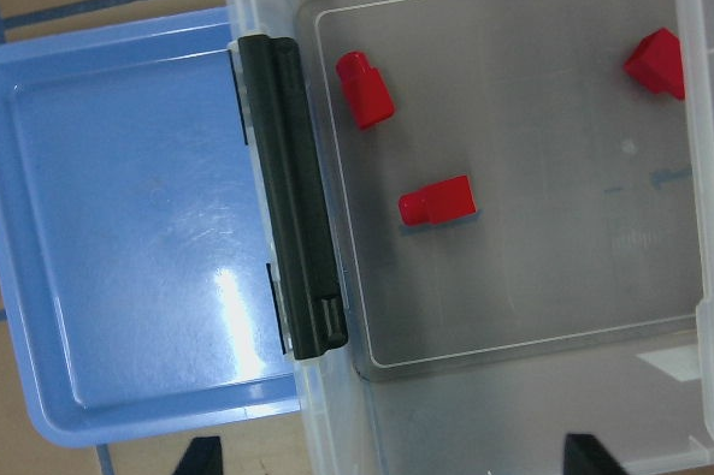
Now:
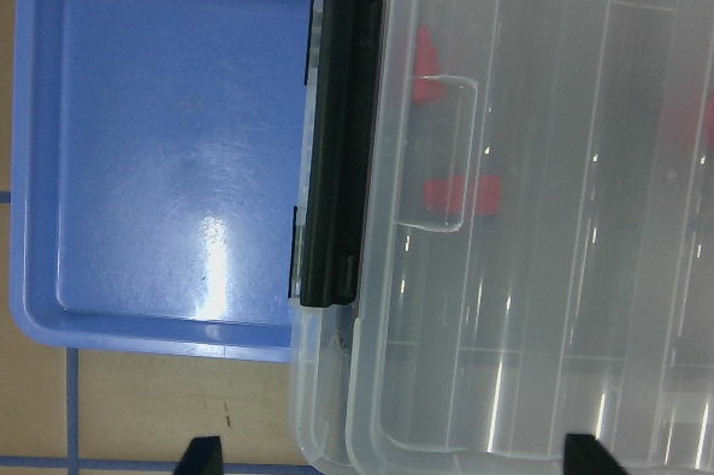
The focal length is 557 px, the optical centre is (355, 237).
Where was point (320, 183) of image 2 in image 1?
[283, 236]
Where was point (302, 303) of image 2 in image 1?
[297, 357]
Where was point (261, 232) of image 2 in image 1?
[254, 287]
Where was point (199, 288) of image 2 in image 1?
[208, 355]
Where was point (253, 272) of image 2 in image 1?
[256, 327]
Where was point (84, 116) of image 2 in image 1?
[58, 219]
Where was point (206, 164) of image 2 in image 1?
[184, 235]
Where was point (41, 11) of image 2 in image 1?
out of view
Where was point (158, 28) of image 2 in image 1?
[107, 118]
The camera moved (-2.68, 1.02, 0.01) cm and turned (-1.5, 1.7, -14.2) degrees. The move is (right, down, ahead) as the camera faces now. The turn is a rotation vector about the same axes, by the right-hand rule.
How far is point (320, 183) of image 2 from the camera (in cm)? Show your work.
Same point in image 1: (283, 236)
Lens distortion: small
Without the rotation = (283, 236) rotated by (1.5, -1.7, 14.2) degrees = (270, 202)
Shift in x = 270 − 320 = -50 px
Pixels from centre = 270 − 355 = -85 px
Depth = (focal length × move right − pixels from centre × move ahead) / shift = (557 × (-2.68) − (-85) × 0.01) / (-50) = (-1492.76 − (-0.85)) / (-50) = -1491.91 / (-50) = 29.8 cm
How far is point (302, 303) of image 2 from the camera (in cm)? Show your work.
Same point in image 1: (297, 357)
Lens distortion: small
Without the rotation = (297, 357) rotated by (1.5, -1.7, 14.2) degrees = (255, 323)
Shift in x = 255 − 302 = -47 px
Pixels from centre = 255 − 355 = -100 px
Depth = (focal length × move right − pixels from centre × move ahead) / shift = (557 × (-2.68) − (-100) × 0.01) / (-47) = (-1492.76 − (-1)) / (-47) = -1491.76 / (-47) = 31.7 cm
